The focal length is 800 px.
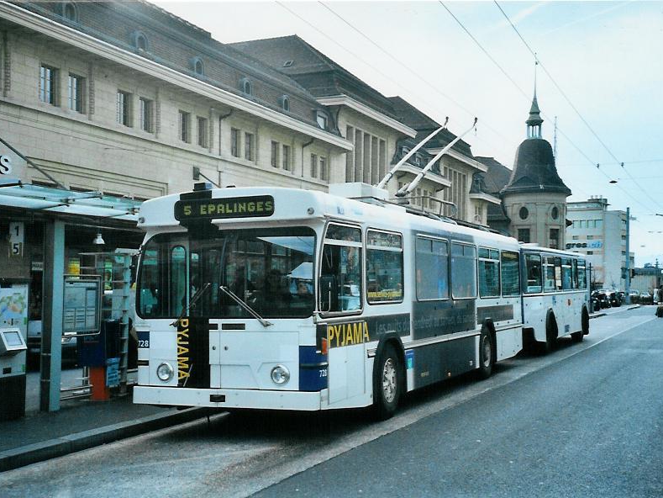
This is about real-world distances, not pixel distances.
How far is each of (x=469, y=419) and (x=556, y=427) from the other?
116 cm

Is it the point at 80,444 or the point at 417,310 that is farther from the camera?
the point at 417,310

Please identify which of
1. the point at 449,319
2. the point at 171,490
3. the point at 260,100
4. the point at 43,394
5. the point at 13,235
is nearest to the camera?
the point at 171,490

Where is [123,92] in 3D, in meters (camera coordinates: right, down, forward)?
(-6.52, -4.90, 25.17)

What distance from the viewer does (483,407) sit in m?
11.3

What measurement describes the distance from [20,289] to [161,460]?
3376mm

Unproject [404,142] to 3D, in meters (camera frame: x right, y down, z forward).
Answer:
(4.57, -6.65, 50.27)

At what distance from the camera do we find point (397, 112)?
6202 centimetres

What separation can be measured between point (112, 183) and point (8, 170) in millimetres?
4283

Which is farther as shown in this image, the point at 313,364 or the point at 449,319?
the point at 449,319

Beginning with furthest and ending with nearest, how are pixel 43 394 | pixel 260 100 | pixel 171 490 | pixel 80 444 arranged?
pixel 260 100
pixel 43 394
pixel 80 444
pixel 171 490

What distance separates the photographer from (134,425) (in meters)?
9.41

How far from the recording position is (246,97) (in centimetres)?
3056

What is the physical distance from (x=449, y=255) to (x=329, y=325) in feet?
15.8

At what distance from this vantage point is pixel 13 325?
9875 millimetres

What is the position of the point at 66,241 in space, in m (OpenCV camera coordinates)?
(-5.51, -0.17, 16.65)

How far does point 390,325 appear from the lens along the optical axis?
10.5 metres

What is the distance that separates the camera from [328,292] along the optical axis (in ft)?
29.0

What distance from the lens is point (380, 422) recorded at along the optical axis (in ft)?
33.4

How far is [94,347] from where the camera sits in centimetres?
1160

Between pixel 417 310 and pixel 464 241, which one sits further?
pixel 464 241

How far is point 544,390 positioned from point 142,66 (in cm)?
1674

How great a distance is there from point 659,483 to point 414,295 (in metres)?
5.04
